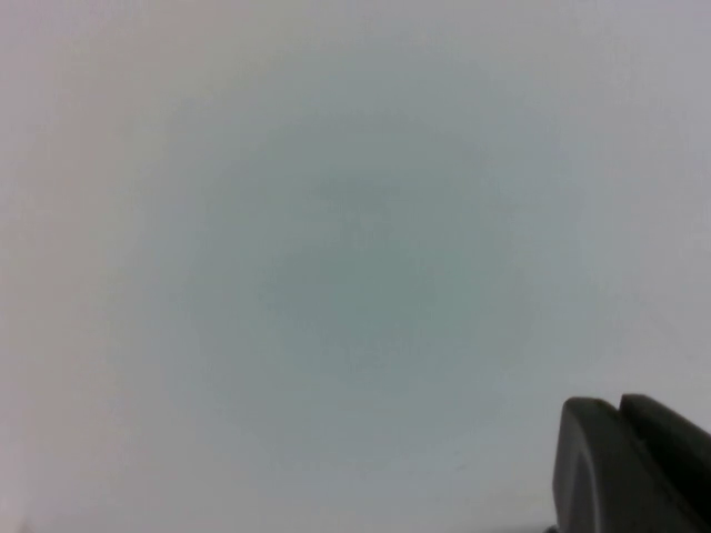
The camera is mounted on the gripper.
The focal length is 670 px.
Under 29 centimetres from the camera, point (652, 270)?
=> No
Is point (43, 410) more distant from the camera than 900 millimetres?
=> No
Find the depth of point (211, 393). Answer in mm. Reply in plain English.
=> Point (211, 393) is at a depth of 613 millimetres.
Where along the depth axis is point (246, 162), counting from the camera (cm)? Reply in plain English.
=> Point (246, 162) is at a depth of 52.6 centimetres.
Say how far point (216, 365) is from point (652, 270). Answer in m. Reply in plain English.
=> Measured in 3D, the distance from point (216, 365) to point (652, 270) is 0.391 metres.
